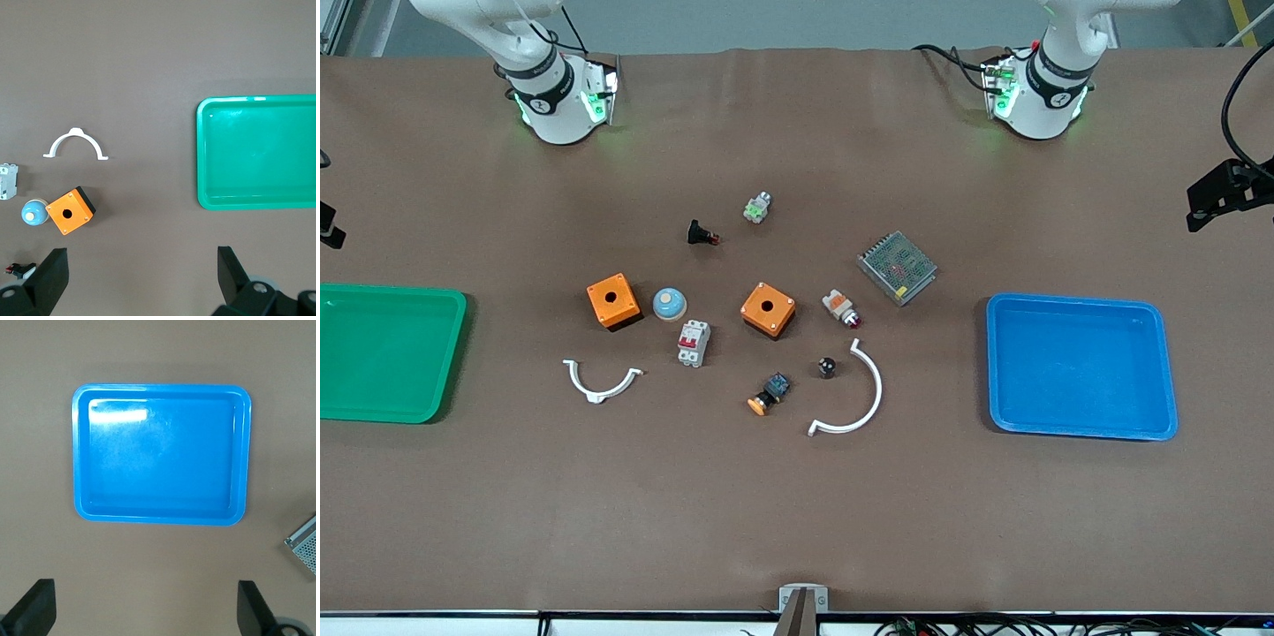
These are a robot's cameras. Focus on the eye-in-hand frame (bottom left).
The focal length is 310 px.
Measure the sideways offset of the blue tray seen at (161, 516) from the jaws. Report lengths in cm. Format: JSON Positive means right.
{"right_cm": 0.2}
